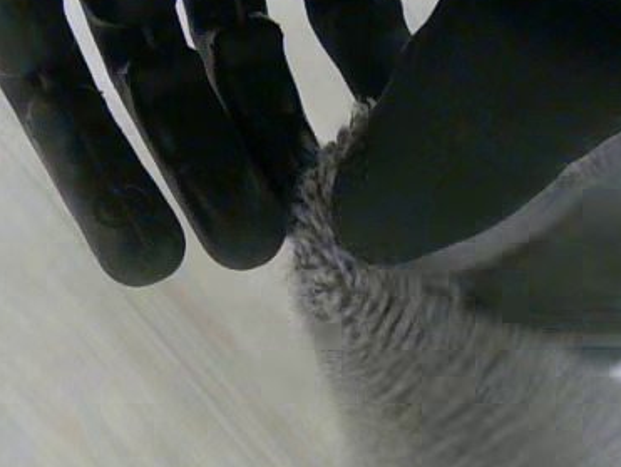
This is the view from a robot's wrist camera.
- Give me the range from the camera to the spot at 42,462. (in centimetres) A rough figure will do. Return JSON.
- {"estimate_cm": 50}
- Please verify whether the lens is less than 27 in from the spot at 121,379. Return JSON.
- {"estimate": true}
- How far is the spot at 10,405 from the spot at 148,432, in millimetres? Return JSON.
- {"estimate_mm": 108}
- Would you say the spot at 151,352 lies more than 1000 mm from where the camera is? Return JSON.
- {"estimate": false}
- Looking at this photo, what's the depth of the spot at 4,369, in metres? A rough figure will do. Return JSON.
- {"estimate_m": 0.51}
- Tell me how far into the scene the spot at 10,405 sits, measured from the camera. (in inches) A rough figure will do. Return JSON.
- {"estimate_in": 20}
